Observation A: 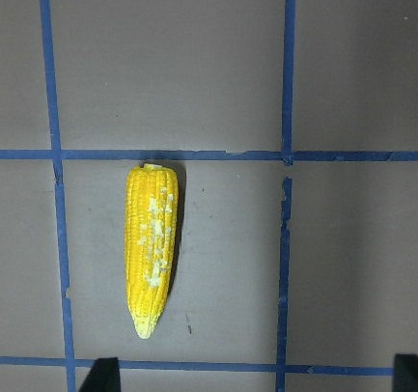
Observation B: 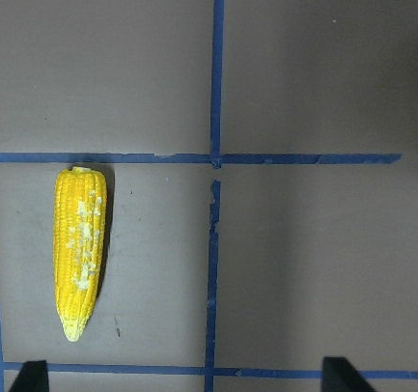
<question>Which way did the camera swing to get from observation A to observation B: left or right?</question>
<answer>right</answer>
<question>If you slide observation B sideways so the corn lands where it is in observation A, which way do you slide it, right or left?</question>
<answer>right</answer>
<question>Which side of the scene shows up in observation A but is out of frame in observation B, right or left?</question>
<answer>left</answer>
